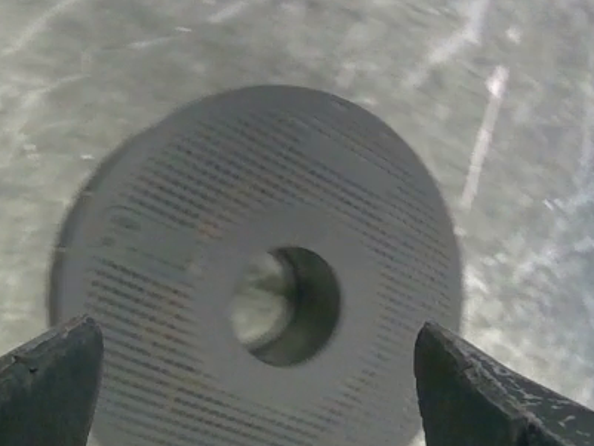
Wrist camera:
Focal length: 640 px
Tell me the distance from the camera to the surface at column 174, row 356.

Approximately 265 millimeters.

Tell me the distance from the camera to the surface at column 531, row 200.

Approximately 444 millimeters.

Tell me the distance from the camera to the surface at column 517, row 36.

Approximately 438 millimeters.

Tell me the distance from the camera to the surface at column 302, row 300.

Approximately 348 millimeters.

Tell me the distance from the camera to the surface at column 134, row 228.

Approximately 259 millimeters.

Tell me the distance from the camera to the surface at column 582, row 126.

Approximately 466 millimeters.

